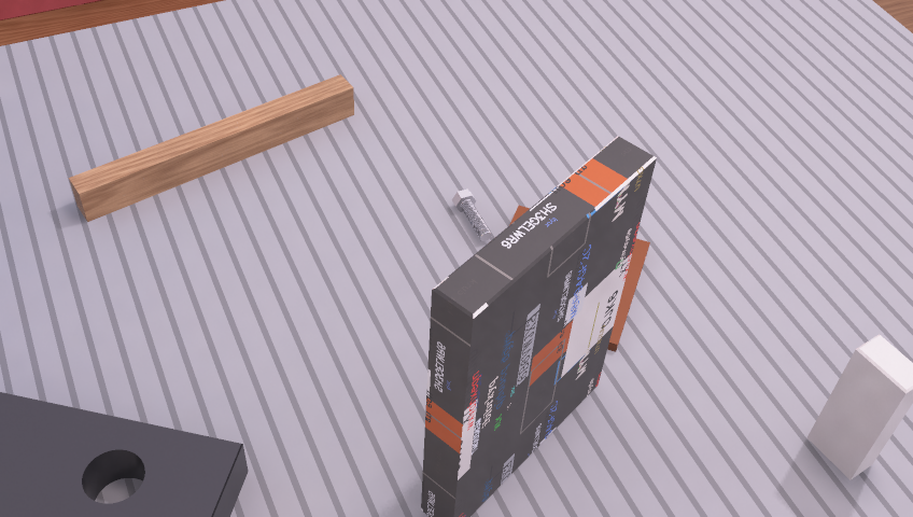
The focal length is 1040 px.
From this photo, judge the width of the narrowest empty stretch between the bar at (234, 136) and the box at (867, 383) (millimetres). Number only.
272

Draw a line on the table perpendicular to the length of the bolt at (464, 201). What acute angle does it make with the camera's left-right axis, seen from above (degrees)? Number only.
26

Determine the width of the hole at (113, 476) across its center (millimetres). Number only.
22

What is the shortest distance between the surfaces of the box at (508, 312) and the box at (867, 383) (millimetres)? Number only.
86

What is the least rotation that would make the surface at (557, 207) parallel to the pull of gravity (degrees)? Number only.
90

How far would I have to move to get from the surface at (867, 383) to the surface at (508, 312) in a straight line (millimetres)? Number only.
154

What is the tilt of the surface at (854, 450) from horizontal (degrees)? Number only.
90

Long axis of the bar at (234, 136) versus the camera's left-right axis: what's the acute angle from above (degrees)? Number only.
35

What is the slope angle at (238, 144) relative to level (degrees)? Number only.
90

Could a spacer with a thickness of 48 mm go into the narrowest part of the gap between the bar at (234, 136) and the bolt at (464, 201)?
yes

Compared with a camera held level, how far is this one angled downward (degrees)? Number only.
48

